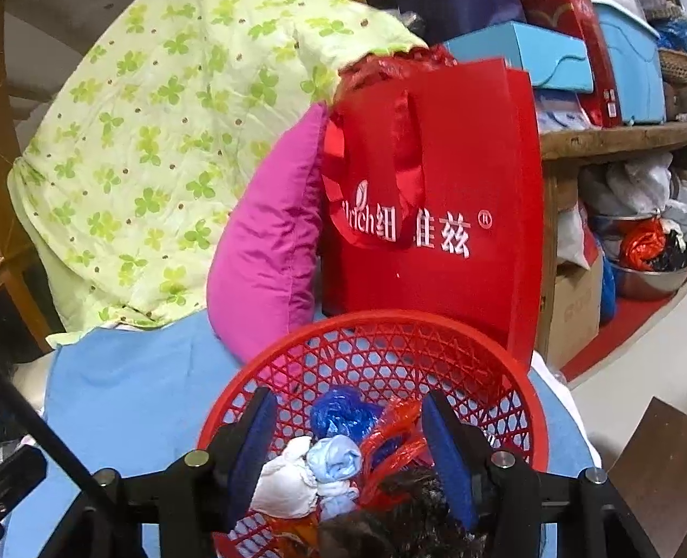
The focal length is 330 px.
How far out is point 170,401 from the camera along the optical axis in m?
0.473

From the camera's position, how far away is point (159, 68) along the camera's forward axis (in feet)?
2.750

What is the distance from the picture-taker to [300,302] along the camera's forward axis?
43.0 cm

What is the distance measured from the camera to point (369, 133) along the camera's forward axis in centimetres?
33.1

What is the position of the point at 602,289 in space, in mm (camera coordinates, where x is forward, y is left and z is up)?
(753, -754, -14)

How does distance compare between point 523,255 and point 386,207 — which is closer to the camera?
point 523,255

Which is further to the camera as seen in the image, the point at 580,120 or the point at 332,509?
the point at 580,120

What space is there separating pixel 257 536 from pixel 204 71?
3.934 ft

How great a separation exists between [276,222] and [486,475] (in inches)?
14.75

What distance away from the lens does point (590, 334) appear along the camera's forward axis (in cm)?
78.3

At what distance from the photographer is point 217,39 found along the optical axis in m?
0.693

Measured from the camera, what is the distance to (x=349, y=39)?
536 mm

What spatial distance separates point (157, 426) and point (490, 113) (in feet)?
1.903

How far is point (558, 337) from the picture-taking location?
0.704 metres

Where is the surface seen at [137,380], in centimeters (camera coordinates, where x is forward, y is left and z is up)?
(56.9, 42.9, -20.2)

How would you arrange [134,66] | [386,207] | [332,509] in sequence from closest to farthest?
[332,509] → [386,207] → [134,66]

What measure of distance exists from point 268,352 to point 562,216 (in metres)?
0.611

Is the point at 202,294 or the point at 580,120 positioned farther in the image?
the point at 202,294

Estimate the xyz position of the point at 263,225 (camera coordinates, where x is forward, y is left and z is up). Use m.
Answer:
(0.411, 0.101, 0.068)

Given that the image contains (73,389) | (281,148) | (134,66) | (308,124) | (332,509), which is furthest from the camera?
(134,66)

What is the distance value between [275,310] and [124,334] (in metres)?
0.591

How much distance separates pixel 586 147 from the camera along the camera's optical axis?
1.416 feet

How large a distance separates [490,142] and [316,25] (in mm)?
574
